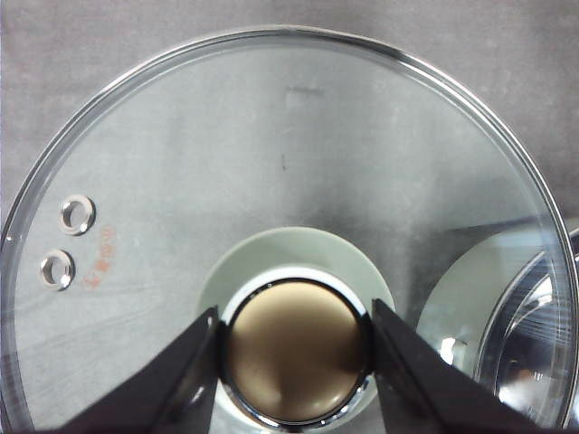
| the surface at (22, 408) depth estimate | 162 millimeters |
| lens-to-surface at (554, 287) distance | 172 millimeters |
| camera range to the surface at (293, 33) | 168 millimeters |
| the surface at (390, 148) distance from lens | 383 millimeters |
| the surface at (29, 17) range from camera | 425 millimeters |
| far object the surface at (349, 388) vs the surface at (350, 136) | The surface at (350, 136) |
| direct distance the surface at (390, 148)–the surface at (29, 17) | 394 millimeters |
